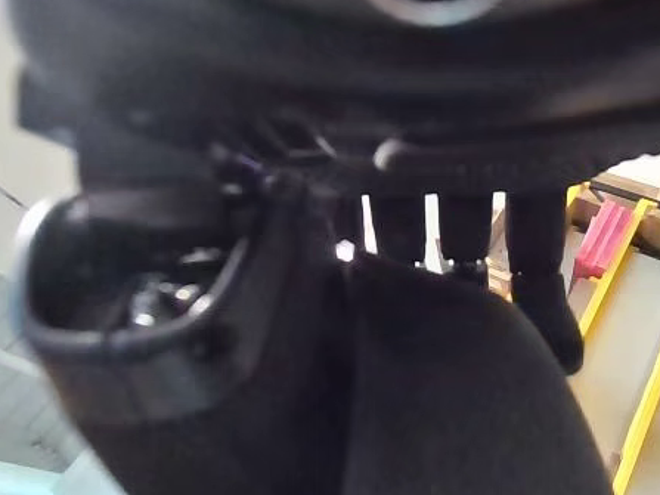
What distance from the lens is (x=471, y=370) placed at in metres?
0.063

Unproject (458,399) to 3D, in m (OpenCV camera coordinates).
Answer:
(0.018, 0.021, 0.060)

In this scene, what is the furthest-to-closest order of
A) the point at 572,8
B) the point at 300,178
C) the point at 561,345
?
the point at 561,345 → the point at 300,178 → the point at 572,8

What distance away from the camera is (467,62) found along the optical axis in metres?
0.050

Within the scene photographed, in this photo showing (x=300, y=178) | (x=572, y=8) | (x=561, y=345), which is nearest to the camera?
(x=572, y=8)

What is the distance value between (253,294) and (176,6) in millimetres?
32

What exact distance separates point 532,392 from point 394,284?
0.090ft

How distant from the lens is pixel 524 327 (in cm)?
7.1

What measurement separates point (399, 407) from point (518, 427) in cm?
1.7

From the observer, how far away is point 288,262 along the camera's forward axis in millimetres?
60

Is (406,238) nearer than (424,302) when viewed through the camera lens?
No

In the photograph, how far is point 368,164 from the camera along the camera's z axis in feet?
0.215

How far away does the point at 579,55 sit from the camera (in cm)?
4.7

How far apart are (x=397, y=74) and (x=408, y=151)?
0.040ft

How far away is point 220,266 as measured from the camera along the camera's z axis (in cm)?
5.7

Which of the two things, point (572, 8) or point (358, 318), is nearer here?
point (572, 8)

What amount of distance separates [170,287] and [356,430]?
0.030 metres

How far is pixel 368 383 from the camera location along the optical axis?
63 mm

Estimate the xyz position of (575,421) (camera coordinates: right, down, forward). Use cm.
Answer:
(3.5, 2.5, 6.0)

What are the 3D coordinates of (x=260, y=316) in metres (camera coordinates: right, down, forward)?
(-0.008, 0.009, 0.056)

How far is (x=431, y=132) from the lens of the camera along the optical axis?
57 millimetres

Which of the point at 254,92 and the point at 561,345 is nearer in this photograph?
the point at 254,92
